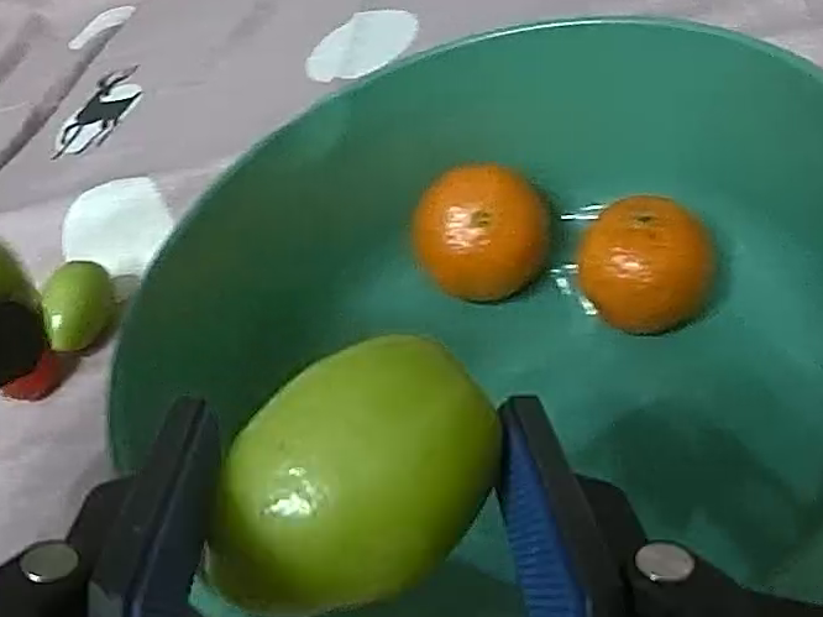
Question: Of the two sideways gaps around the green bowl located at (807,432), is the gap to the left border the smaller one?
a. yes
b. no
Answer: b

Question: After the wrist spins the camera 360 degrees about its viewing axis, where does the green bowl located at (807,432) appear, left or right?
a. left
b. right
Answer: b

